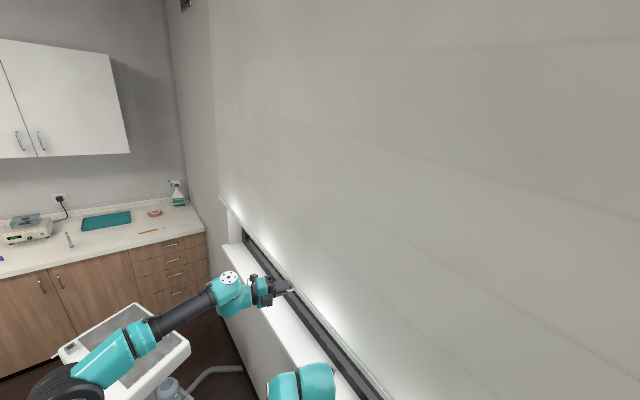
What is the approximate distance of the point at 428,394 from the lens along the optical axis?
1.534 ft

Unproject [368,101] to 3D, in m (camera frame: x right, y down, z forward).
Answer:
(0.096, -0.195, 0.463)

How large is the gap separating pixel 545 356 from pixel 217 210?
1650mm

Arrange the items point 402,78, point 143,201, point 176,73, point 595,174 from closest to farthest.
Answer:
1. point 595,174
2. point 402,78
3. point 176,73
4. point 143,201

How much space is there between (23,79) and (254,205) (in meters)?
1.546

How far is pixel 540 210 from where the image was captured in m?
0.290

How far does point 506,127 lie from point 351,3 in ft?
1.226

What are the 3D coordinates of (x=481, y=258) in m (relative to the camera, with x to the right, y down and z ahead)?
(0.243, 0.088, 0.351)

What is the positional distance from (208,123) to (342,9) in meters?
1.187

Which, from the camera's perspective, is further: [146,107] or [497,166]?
[146,107]

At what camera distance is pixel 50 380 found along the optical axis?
1.537 feet

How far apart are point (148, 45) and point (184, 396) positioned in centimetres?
233.0

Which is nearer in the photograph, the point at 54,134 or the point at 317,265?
the point at 317,265

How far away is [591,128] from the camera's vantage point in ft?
0.812

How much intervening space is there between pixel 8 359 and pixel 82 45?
7.011 ft

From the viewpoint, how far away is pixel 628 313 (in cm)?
24.9

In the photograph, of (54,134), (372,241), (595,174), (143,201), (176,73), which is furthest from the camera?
(143,201)

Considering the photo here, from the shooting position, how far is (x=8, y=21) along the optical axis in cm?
138.4

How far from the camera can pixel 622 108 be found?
230 mm

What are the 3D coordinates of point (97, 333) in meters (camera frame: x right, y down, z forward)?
(-1.115, 0.669, 1.171)

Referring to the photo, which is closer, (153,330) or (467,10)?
(467,10)

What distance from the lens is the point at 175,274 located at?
6.474ft

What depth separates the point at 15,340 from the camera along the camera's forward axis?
151.1cm
